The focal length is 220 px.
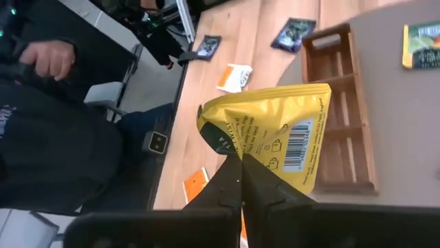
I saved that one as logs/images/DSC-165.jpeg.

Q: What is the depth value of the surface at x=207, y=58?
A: 22.6 inches
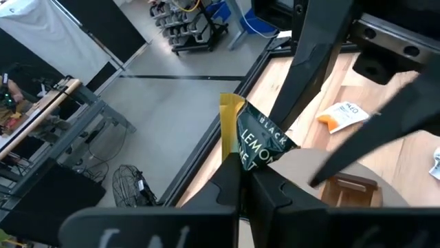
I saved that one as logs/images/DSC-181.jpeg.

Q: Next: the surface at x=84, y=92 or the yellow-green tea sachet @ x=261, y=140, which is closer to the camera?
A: the yellow-green tea sachet @ x=261, y=140
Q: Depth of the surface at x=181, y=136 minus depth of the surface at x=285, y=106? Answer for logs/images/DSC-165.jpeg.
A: 16.5 inches
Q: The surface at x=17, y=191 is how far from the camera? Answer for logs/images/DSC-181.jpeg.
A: 75.9 inches
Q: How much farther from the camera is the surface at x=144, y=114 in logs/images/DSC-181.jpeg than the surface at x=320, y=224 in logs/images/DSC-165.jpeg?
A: 116.0 inches
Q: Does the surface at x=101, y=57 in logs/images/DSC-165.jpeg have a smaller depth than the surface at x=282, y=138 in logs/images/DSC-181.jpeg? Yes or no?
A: no
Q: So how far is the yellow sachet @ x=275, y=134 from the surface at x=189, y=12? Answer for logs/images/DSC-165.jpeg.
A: 25.5 inches
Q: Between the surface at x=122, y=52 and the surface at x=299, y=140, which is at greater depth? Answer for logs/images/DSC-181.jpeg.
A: the surface at x=122, y=52
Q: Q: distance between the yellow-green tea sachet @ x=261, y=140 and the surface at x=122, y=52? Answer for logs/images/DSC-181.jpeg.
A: 208.5 inches
